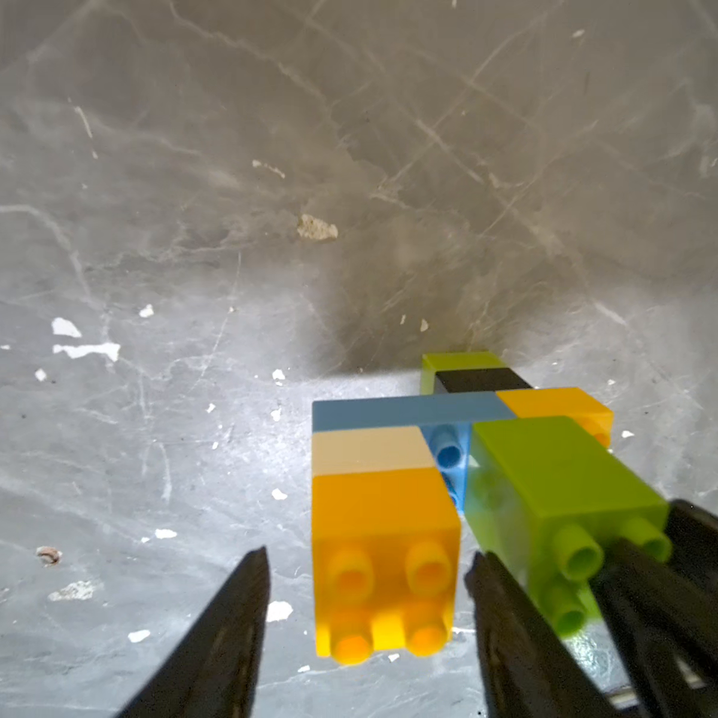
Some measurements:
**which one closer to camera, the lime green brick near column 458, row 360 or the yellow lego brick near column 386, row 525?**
The yellow lego brick

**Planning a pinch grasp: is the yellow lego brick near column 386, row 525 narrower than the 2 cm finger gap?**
No

